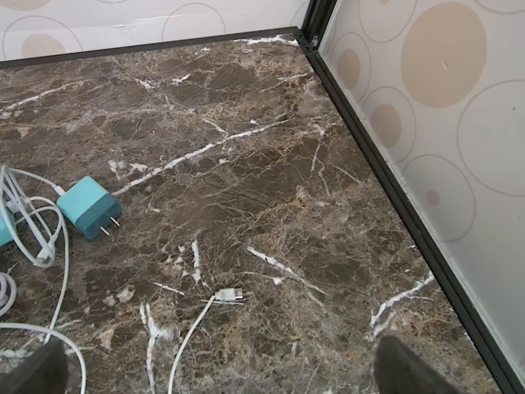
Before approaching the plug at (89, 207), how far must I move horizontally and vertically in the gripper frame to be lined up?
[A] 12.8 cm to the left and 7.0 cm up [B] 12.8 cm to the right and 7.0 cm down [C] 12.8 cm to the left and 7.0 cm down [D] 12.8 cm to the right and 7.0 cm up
[C] 12.8 cm to the left and 7.0 cm down
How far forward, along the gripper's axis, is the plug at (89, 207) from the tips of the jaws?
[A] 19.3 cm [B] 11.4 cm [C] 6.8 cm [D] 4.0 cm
[A] 19.3 cm
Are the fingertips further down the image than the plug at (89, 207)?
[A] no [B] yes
[B] yes
